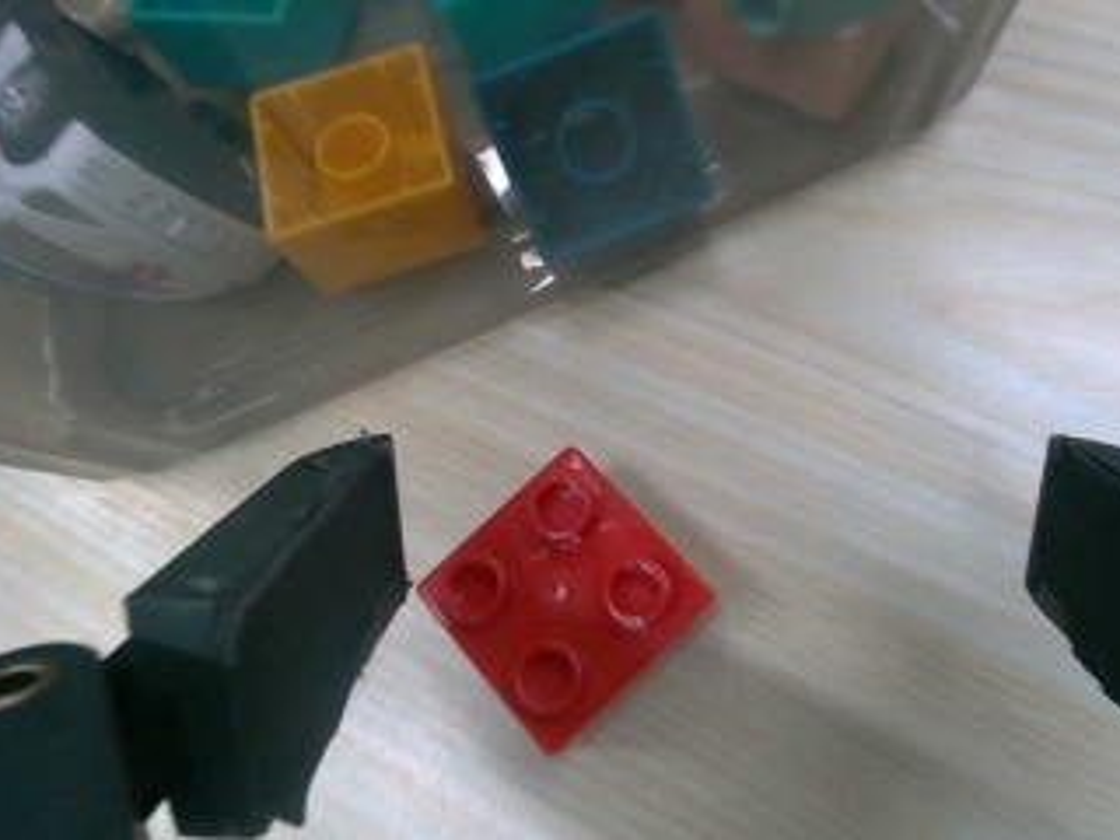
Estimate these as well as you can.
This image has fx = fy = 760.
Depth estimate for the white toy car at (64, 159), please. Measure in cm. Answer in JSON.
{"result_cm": 10.8}

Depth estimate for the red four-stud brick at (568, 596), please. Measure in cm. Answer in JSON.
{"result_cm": 10.7}

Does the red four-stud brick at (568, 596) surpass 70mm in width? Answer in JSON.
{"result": false}

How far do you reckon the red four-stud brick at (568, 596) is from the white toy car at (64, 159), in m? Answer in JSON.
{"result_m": 0.096}

